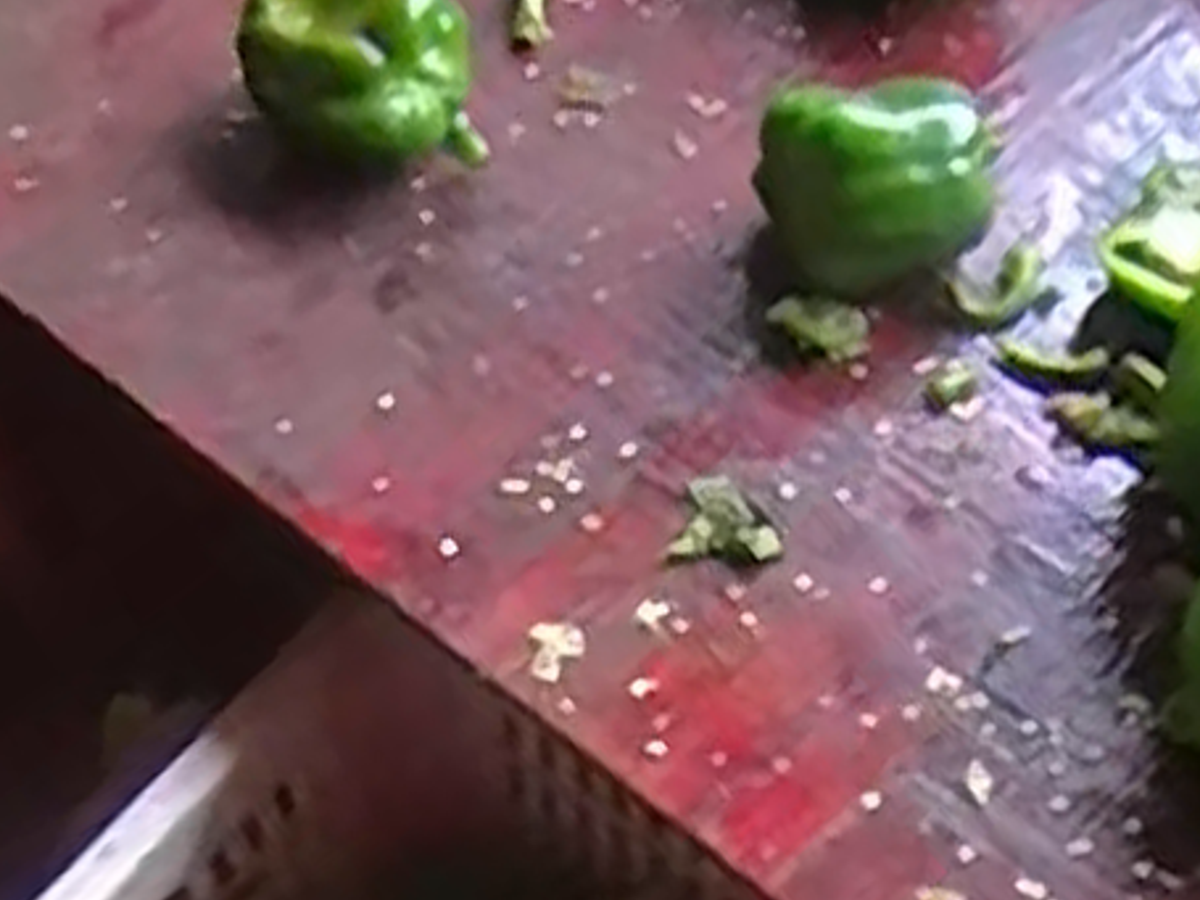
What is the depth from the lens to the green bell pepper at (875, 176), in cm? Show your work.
Opposite edges: (753, 186), (995, 186)
True size parallel to the image plane: about 8.2 cm
Size in the image = 995 - 753 = 242 px
Focal length: about 1910 px
Distance = focal length * true size / size in the image = 1910 * 8.2 / 242 = 64.7 cm
